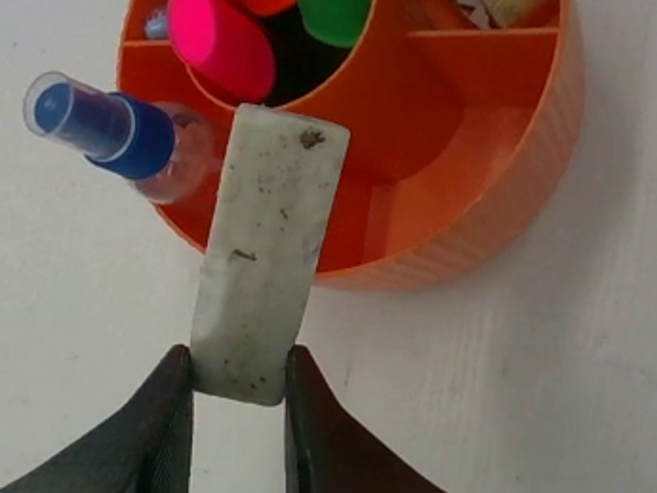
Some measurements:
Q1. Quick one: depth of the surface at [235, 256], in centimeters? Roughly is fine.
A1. Approximately 13 cm.

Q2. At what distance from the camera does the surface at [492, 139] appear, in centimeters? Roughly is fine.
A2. I'd estimate 27 cm.

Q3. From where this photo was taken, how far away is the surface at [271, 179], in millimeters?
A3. Roughly 130 mm.

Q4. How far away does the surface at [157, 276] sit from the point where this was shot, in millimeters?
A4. It's roughly 355 mm from the lens.

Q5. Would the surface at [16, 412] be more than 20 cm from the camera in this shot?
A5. yes

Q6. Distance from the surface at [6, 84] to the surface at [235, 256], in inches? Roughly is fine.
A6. It comes to 13 in.

